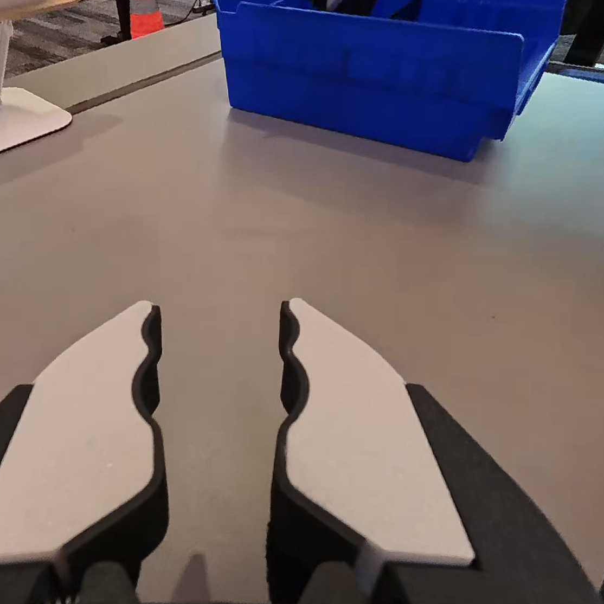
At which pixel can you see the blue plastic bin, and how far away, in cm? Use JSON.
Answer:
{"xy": [381, 71], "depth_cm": 42.0}

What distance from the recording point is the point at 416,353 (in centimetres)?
27.1

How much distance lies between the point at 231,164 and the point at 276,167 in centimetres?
4.3

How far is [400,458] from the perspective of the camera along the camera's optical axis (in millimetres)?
78

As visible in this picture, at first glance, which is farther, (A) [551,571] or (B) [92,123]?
(B) [92,123]

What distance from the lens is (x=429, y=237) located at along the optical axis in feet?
1.171

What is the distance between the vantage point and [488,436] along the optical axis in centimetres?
23.6

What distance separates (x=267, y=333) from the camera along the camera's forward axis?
0.271 metres

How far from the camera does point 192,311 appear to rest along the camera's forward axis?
0.279 meters

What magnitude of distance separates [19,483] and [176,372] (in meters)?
0.184

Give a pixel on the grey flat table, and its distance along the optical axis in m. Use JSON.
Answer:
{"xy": [212, 212], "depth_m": 0.362}

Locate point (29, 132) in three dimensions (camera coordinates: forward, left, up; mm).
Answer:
(441, 295, 182)

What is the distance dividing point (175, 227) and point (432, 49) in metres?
0.250

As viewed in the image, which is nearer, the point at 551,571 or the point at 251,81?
the point at 551,571

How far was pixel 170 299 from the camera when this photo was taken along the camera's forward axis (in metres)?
0.286

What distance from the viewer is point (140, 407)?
0.082 meters

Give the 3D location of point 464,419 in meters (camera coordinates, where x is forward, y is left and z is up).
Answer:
(0.242, -0.081, -0.063)

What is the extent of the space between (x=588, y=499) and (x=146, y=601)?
0.201m
